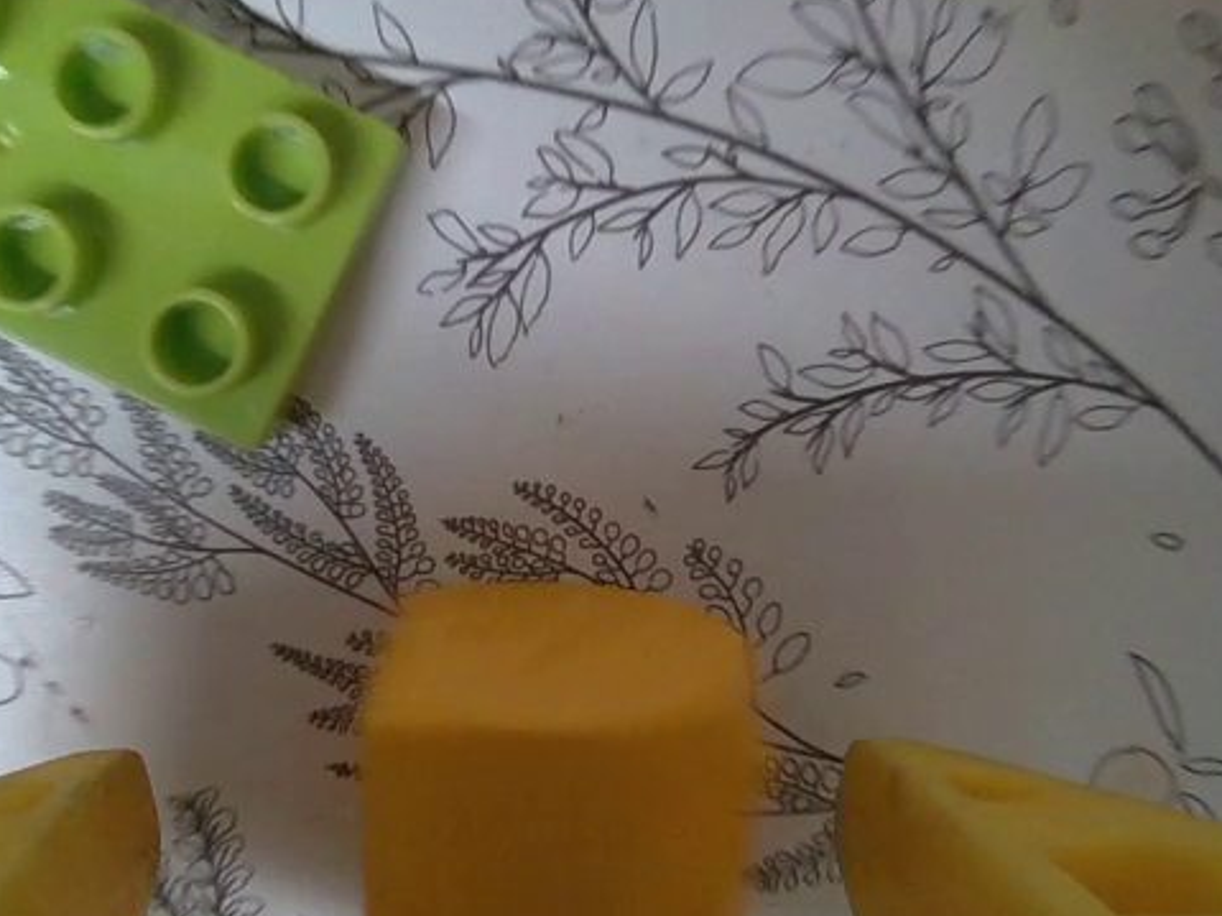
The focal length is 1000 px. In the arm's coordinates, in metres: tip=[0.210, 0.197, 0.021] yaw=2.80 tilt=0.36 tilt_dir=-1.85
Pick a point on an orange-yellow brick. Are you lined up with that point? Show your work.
Orange-yellow brick: at (559, 810)
Spot straight below the gripper: (497, 792)
Offset right in the picture ≈ 0.005 m
Offset up in the picture ≈ 0.010 m
Picture right, in the arm's axes = (cos(yaw), sin(yaw)) = (cos(2.80), sin(2.80)) = (-0.942, 0.335)
Picture up, in the arm's axes = (-sin(yaw), cos(yaw)) = (-0.335, -0.942)
Move = offset right × picture right + offset up × picture up = 0.005 × (-0.942, 0.335) + 0.010 × (-0.335, -0.942) = (-0.008, -0.008) m
Goal = tip + move = (0.210, 0.197) + (-0.008, -0.008) = (0.202, 0.189) m
Length of the move = √((-0.008)² + (-0.008)²) = 0.011 m
Lined up (within 0.02 m)? 0.011 < 0.02, so yes
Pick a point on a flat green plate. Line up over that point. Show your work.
Flat green plate: at (19, 133)
Spot straight below the gripper: (497, 792)
Offset right in the picture ≈ -0.040 m
Offset up in the picture ≈ 0.061 m
Picture right, in the arm's axes = (cos(yaw), sin(yaw)) = (cos(2.80), sin(2.80)) = (-0.942, 0.335)
Picture up, in the arm's axes = (-sin(yaw), cos(yaw)) = (-0.335, -0.942)
Move = offset right × picture right + offset up × picture up = -0.040 × (-0.942, 0.335) + 0.061 × (-0.335, -0.942) = (0.017, -0.071) m
Goal = tip + move = (0.210, 0.197) + (0.017, -0.071) = (0.227, 0.126) m
Length of the move = √(0.017² + (-0.071)²) = 0.073 m
Lined up to begin with (within 0.02 m)? 0.073 ≥ 0.02, so no
